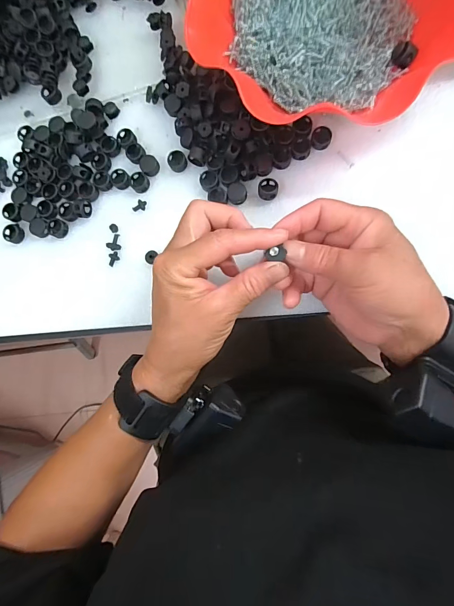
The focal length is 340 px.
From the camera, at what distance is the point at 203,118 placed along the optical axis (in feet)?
1.019

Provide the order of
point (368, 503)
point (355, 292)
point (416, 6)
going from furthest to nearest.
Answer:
point (416, 6) > point (355, 292) > point (368, 503)

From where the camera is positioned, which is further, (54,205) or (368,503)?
(54,205)

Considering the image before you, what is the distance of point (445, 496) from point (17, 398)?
1323 mm

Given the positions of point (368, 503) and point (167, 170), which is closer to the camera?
point (368, 503)

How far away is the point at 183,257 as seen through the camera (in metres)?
0.217

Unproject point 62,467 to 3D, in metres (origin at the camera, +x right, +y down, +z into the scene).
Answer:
(-0.120, 0.120, 0.252)

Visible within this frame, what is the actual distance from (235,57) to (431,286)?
0.244 metres

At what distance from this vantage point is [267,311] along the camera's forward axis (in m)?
0.294

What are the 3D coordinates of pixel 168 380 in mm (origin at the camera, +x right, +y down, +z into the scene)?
(-40, 53, 237)

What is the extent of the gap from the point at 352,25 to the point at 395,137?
0.104 meters

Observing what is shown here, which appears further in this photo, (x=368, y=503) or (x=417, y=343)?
(x=417, y=343)

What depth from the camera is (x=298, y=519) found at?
185mm

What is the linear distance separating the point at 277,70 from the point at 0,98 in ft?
0.937

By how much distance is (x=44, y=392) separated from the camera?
1182mm

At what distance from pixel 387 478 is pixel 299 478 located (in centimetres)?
5.1

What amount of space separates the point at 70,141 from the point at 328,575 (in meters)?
0.375

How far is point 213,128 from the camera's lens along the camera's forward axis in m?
0.310

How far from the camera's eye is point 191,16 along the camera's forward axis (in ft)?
0.860

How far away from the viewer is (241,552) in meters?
0.175

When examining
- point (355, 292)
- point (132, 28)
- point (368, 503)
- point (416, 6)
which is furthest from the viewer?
point (132, 28)

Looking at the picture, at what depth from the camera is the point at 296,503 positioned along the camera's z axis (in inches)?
7.63

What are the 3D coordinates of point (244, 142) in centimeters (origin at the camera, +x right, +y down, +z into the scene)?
(1.5, -13.8, 29.5)
